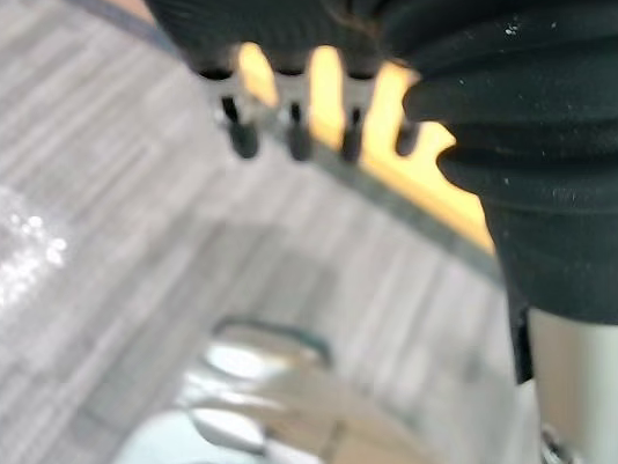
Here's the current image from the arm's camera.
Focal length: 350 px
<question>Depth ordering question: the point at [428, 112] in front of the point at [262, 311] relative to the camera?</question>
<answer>Yes.</answer>
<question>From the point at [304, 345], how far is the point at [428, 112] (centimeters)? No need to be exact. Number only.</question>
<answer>52</answer>
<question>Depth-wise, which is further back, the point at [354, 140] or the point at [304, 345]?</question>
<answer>point at [304, 345]</answer>
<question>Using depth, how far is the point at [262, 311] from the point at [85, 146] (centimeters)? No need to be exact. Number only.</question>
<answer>41</answer>
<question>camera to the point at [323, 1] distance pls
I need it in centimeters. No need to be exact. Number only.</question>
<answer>8</answer>
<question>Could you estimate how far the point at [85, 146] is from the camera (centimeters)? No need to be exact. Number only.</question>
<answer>59</answer>
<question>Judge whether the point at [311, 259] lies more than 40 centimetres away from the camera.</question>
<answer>Yes.</answer>
